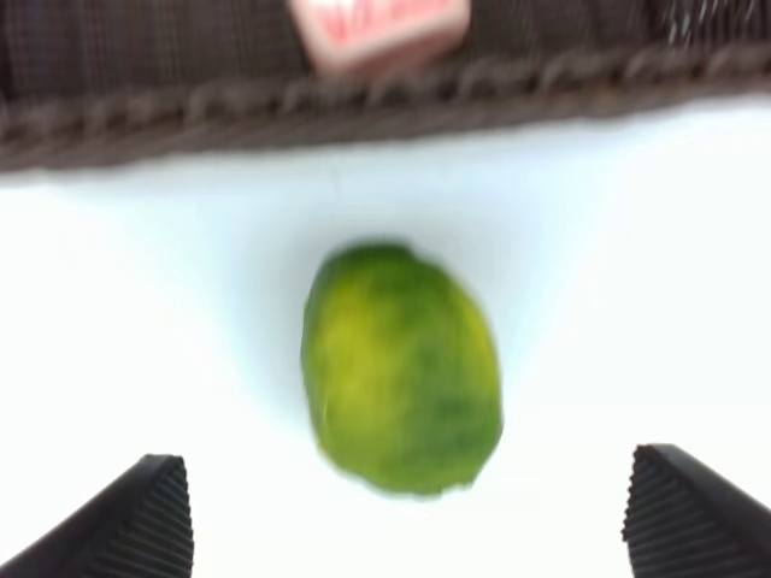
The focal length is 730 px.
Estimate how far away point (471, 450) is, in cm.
20.4
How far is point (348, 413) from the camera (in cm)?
19.8
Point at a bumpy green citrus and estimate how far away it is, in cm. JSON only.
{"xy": [400, 364], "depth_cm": 19.6}
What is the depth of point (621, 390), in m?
0.257
